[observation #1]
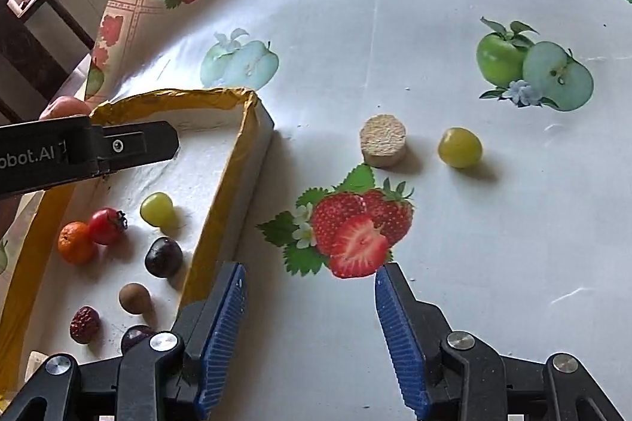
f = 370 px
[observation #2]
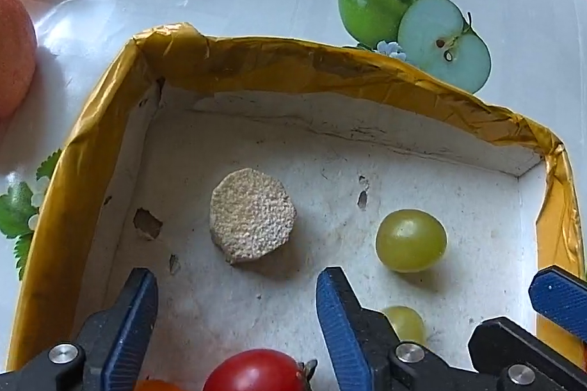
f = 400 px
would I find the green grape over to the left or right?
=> right
